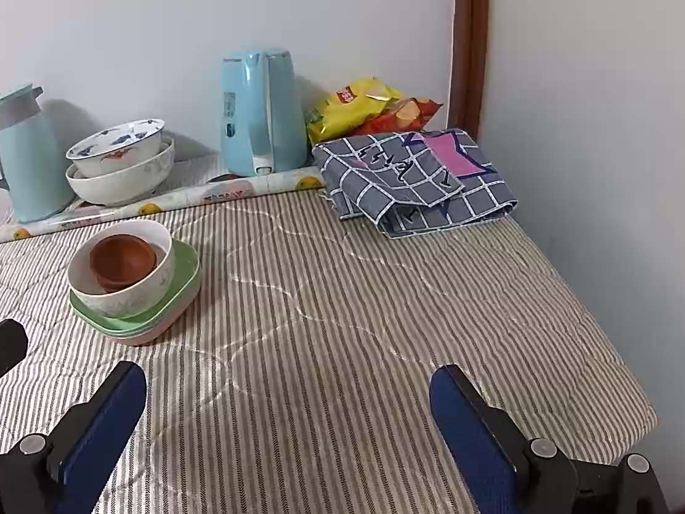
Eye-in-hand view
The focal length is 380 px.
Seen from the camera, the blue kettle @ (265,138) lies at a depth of 20.3 inches.
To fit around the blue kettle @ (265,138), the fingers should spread 4.8 inches.
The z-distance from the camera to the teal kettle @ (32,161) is 20.4 inches.
